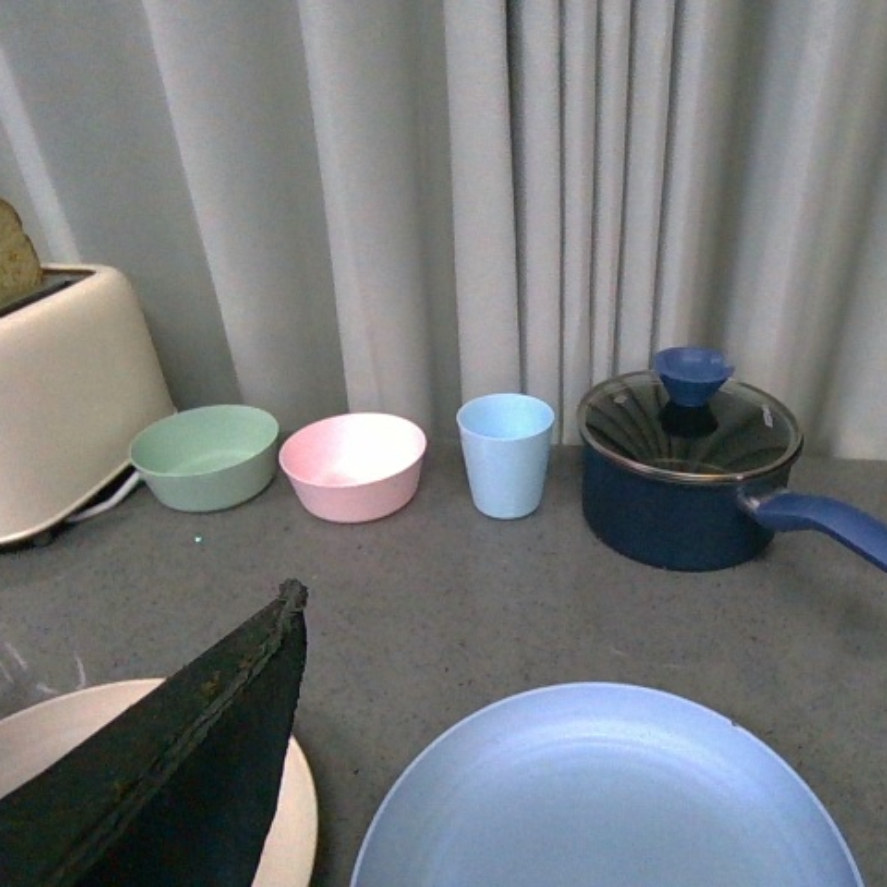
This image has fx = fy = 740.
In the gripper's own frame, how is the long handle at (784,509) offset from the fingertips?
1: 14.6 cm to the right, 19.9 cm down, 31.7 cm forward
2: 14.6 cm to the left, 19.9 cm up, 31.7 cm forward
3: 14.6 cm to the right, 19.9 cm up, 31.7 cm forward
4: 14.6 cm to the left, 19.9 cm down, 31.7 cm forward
1
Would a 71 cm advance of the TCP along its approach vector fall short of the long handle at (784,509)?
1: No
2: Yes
1
